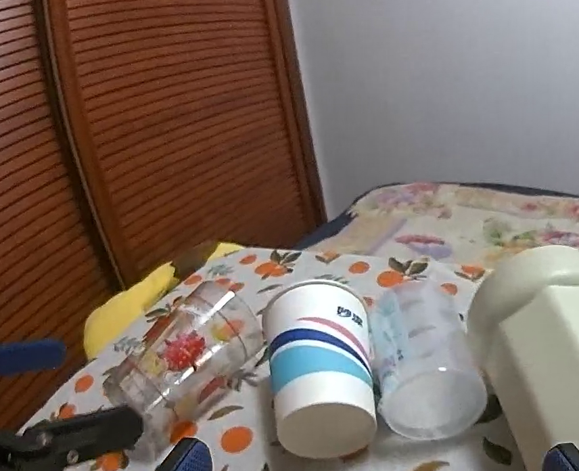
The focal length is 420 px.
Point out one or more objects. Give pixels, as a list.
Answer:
- clear plastic cup [428,364]

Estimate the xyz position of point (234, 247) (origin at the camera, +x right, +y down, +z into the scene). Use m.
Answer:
(-0.095, 0.018, 0.720)

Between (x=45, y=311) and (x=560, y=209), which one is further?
(x=560, y=209)

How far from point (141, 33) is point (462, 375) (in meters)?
0.920

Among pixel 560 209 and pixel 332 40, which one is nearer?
pixel 560 209

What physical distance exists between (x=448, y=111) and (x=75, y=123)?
5.738 feet

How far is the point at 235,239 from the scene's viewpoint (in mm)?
1094

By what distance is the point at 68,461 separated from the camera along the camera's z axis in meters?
0.120

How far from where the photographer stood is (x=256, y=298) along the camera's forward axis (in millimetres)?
386

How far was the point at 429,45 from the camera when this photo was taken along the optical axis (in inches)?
72.30

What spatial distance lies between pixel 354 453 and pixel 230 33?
109.2cm

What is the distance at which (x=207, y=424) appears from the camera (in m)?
0.247

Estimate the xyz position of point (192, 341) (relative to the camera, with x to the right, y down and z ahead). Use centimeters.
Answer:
(-6.2, 6.3, 25.1)

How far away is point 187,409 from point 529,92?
2.003 meters

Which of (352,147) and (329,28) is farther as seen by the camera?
(352,147)

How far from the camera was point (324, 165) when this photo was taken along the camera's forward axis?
8.080ft

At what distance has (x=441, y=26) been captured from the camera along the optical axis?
5.790ft

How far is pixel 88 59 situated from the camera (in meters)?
0.711
